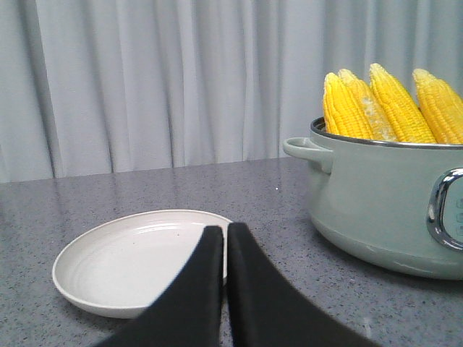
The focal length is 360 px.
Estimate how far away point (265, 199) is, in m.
0.574
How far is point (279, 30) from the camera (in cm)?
76.9
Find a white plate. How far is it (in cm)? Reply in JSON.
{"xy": [119, 265], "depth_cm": 38.8}
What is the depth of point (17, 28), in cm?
69.3
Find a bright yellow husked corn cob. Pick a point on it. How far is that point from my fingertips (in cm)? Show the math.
Where the fingertips would meet: at (224, 248), depth ≈ 12.0 cm
Bright yellow husked corn cob: at (410, 126), depth ≈ 44.5 cm
Ahead = object depth − fingertip depth = 44.5 − 12.0 = 32.5 cm
Right of the fingertips ≈ 22.8 cm
Down from the fingertips ≈ -6.9 cm
Straight-line distance = √(ahead² + right² + down²) = √(32.5² + 22.8² + (-6.9)²) = 40.3 cm
